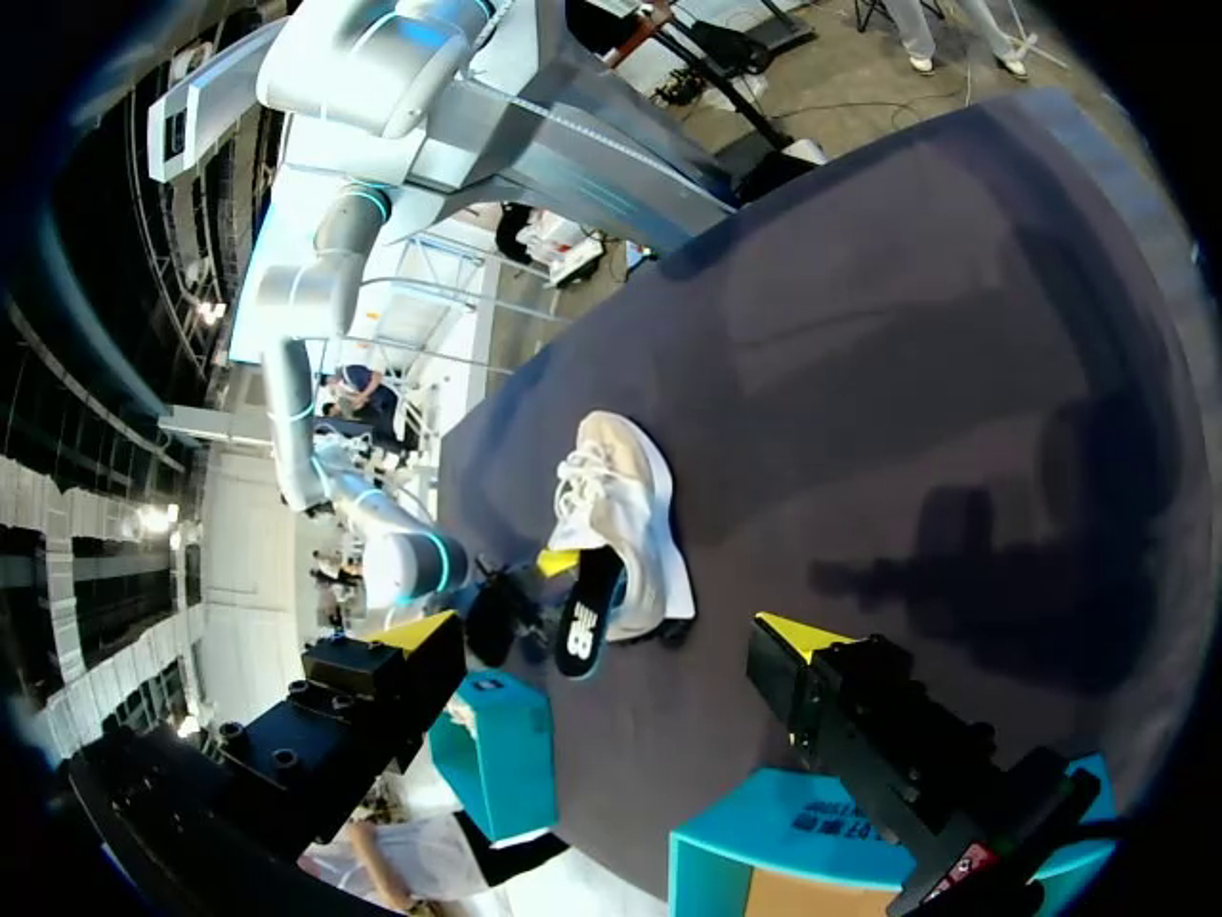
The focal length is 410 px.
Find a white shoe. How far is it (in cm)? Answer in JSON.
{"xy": [613, 491], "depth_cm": 42.7}
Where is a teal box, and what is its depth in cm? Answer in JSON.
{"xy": [499, 772], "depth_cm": 51.4}
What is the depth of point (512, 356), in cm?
276.1
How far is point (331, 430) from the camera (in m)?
3.463
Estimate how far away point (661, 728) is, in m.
0.422
